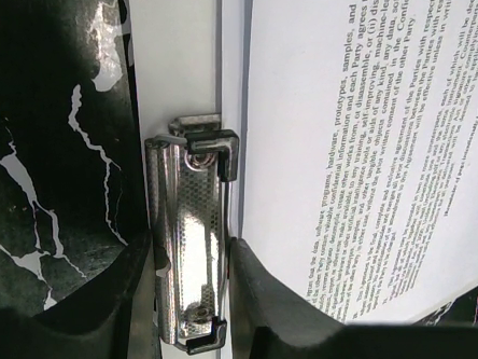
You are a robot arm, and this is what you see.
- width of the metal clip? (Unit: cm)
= 2.6
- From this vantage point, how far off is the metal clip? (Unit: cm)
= 12.8
